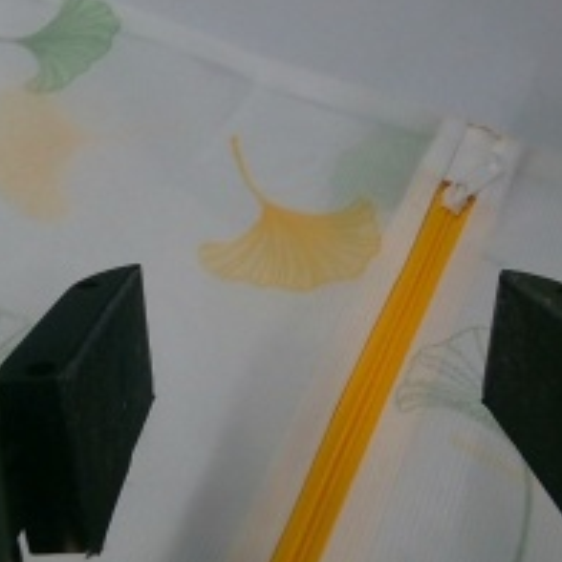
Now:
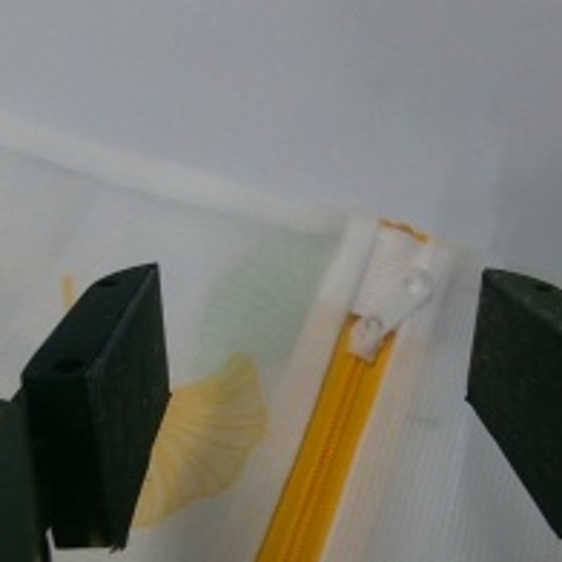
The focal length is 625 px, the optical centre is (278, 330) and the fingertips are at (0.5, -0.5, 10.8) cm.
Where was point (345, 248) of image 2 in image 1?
[440, 139]
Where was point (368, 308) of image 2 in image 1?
[457, 177]
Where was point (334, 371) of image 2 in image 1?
[430, 218]
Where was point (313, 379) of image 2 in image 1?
[413, 225]
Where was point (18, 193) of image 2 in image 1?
[193, 80]
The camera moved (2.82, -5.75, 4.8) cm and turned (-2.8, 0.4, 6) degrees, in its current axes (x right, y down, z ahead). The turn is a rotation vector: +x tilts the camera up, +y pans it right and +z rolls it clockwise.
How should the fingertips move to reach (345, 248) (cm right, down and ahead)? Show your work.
In image 1: (440, 139)
Lens distortion: small
Corrected for the turn = (440, 139) rotated by (2.8, -0.4, -6) degrees = (415, 89)
Disparity in y = 89 - 248 = -159 px
Pixels from centre = 89 - 330 = -241 px
Depth = (focal length * move down - pixels from centre * move ahead) / disparity = (625 * (-5.75) - (-241) * 4.8) / (-159) = (-3593.75 - (-1156.8)) / (-159) = -2436.95 / (-159) = 15.3 cm
Right of the camera = (x - centre x) * depth / focal length = (345 - 278) * 15.3 / 625 = 1.6 cm
Down from the camera = (y - centre y) * depth / focal length = (248 - 330) * 15.3 / 625 = -2.0 cm
From the fingertips = (right, down, depth) - fingertips = (1.6, -2.0, 15.3) - (0.5, -0.5, 10.8) = (1.1, -1.5, 4.5) cm
Would closing now pinch that exact spot? no
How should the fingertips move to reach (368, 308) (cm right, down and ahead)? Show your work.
In image 1: (457, 177)
Lens distortion: small
Corrected for the turn = (457, 177) rotated by (2.8, -0.4, -6) degrees = (436, 127)
Disparity in y = 127 - 308 = -181 px
Pixels from centre = 127 - 330 = -203 px
Depth = (focal length * move down - pixels from centre * move ahead) / disparity = (625 * (-5.75) - (-203) * 4.8) / (-181) = (-3593.75 - (-974.4)) / (-181) = -2619.35 / (-181) = 14.5 cm
Right of the camera = (x - centre x) * depth / focal length = (368 - 278) * 14.5 / 625 = 2.1 cm
Down from the camera = (y - centre y) * depth / focal length = (308 - 330) * 14.5 / 625 = -0.5 cm
From the fingertips = (right, down, depth) - fingertips = (2.1, -0.5, 14.5) - (0.5, -0.5, 10.8) = (1.6, 0.0, 3.7) cm
Would closing now pinch that exact spot? no
